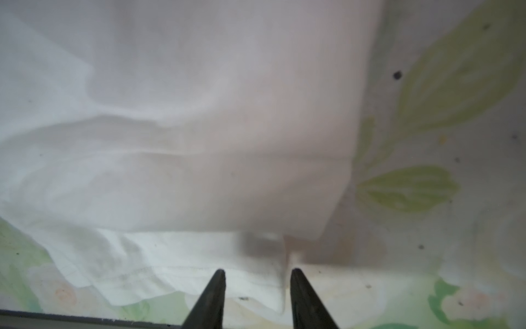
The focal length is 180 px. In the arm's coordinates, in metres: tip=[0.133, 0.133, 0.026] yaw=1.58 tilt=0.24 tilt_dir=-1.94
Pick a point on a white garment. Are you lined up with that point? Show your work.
White garment: at (179, 113)
Spot straight below the gripper: (262, 255)
Offset right in the image ≈ -0.041 m
Offset up in the image ≈ 0.073 m
Image right, in the arm's axes = (cos(yaw), sin(yaw)) = (cos(1.58), sin(1.58)) = (-0.009, 1.000)
Image up, in the arm's axes = (-sin(yaw), cos(yaw)) = (-1.000, -0.009)
Move = offset right × image right + offset up × image up = -0.041 × (-0.009, 1.000) + 0.073 × (-1.000, -0.009) = (-0.073, -0.042) m
New position = tip + move = (0.133, 0.133) + (-0.073, -0.042) = (0.060, 0.091) m
Distance to move = √((-0.073)² + (-0.042)²) = 0.084 m
Lined up (within 0.02 m)? 0.084 ≥ 0.02, so no
